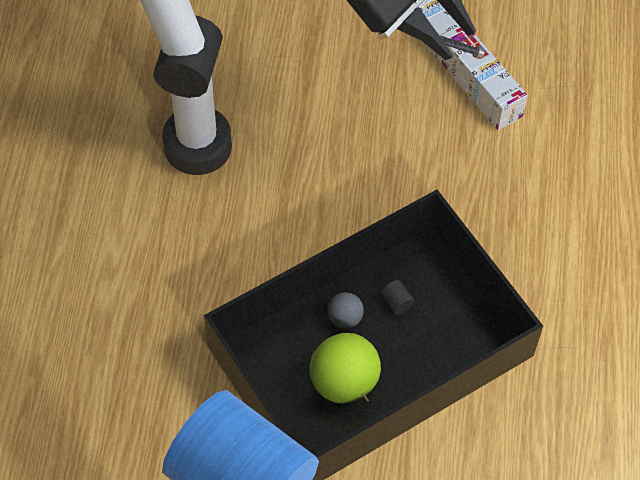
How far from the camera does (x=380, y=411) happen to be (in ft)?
5.258

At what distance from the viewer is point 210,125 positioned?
1.704 metres

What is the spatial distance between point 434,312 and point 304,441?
0.696 ft

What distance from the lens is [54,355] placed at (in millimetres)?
1634

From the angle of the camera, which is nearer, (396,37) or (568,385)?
(568,385)

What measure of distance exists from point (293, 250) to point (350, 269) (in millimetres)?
71

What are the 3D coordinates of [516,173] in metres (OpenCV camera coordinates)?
(0.233, -0.079, 1.759)

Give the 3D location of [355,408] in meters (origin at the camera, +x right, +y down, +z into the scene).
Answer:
(0.038, 0.182, 1.604)

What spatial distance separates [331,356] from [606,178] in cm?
43.1

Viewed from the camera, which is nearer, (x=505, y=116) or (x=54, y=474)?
(x=54, y=474)

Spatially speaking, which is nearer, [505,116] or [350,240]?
[350,240]

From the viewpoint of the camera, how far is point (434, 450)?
5.199 ft

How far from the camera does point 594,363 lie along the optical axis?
1.637m

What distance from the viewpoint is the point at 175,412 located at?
5.258ft

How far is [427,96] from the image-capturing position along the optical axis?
1.813 metres

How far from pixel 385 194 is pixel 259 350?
25.0 centimetres

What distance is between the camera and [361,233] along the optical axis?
1629mm
